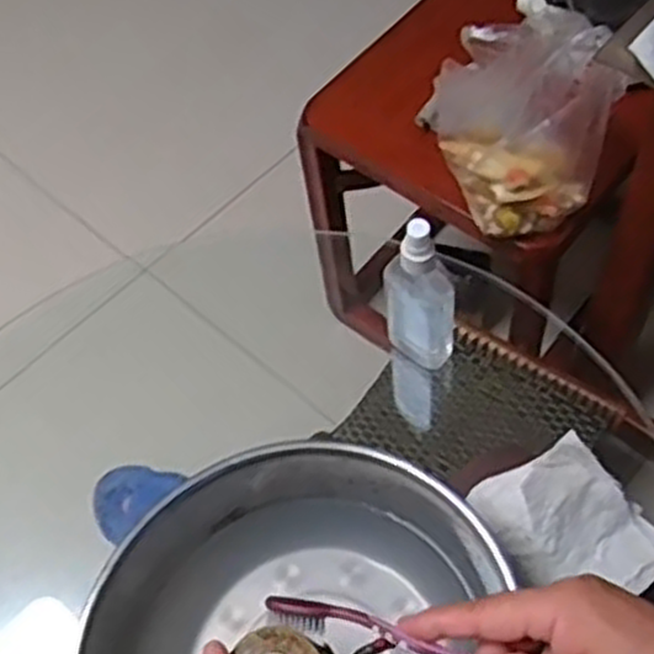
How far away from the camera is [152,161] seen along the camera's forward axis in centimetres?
178.2

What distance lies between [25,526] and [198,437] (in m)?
0.282

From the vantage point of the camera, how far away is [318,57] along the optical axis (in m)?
2.266

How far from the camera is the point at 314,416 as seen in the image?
4.544ft

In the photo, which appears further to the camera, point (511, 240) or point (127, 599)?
point (511, 240)

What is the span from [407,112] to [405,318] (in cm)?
46.6

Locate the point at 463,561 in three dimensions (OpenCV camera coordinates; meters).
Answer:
(0.084, 0.143, 0.555)

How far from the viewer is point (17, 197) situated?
1682 millimetres

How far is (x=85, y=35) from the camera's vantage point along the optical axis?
88.29 inches

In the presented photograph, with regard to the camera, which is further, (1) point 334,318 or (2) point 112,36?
(2) point 112,36

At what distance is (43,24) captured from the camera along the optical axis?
221.3 centimetres

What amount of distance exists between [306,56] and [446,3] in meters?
1.259

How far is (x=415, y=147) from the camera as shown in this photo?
1.009 metres

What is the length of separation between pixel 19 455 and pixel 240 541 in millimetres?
901

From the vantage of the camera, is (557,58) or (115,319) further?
(115,319)

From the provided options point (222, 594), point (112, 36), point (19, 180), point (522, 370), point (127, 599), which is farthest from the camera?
point (112, 36)

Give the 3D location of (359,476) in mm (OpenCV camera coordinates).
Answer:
(20, 92, 571)

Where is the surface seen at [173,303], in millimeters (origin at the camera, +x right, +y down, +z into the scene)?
(-232, -36, 1435)

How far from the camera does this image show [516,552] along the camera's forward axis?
0.585m

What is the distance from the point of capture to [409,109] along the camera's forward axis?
1040 mm

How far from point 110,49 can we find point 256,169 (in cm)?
66.5

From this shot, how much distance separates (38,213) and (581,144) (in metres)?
1.079

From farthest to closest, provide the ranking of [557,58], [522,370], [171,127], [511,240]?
[171,127] → [522,370] → [511,240] → [557,58]
